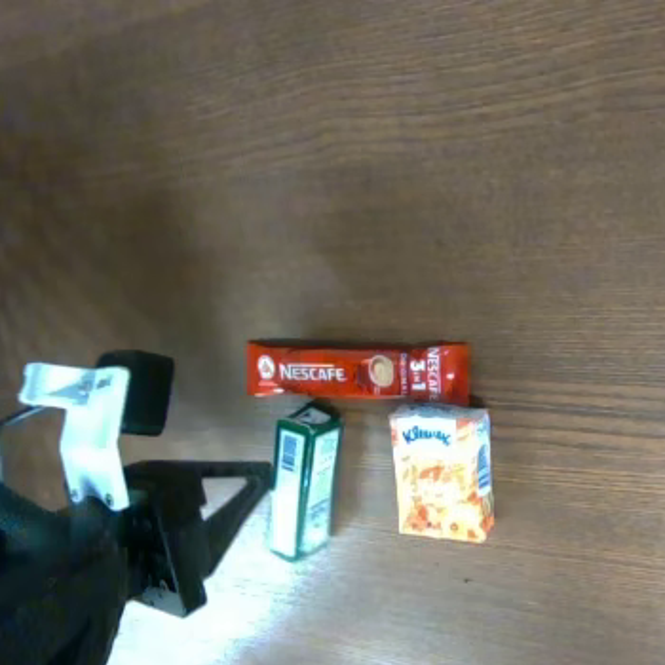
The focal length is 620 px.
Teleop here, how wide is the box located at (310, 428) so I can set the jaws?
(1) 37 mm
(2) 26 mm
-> (1) 37 mm
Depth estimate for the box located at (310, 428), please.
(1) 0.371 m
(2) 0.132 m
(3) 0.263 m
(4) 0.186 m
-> (1) 0.371 m
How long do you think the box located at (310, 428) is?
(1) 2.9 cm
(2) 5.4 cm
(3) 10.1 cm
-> (3) 10.1 cm
